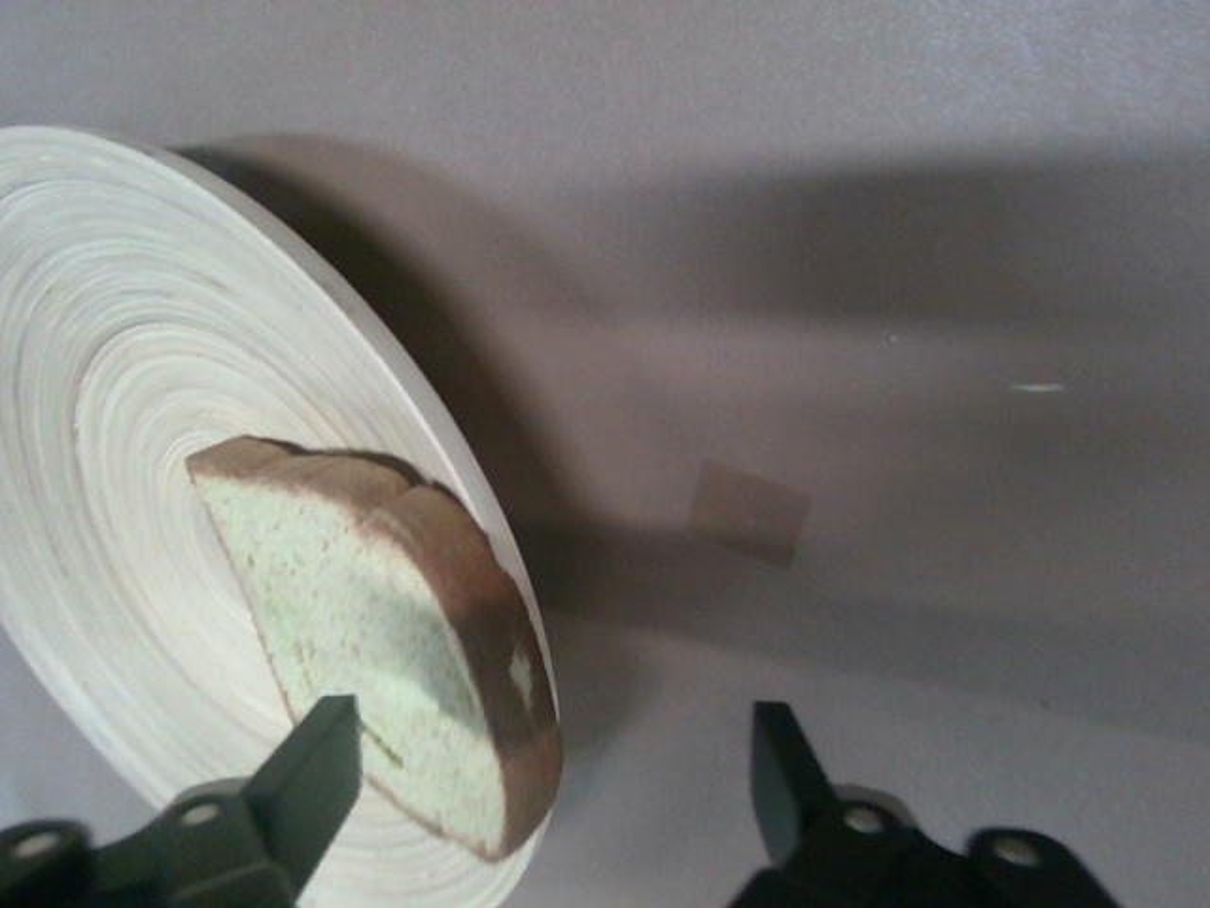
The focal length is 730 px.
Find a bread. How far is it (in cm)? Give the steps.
Location: (380, 594)
Endpoints: (321, 455), (492, 859)
Span in the image = sqrt((492 - 321)^2 + (859 - 455)^2) = 439 px
True span ≈ 11.3 cm
Distance = focal length * true span / span in the image = 730 * 11.3 / 439 = 18.8 cm
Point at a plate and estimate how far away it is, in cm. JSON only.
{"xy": [174, 322], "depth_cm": 23.2}
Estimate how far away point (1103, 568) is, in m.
0.158
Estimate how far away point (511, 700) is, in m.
0.167
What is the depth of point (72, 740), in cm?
46.4
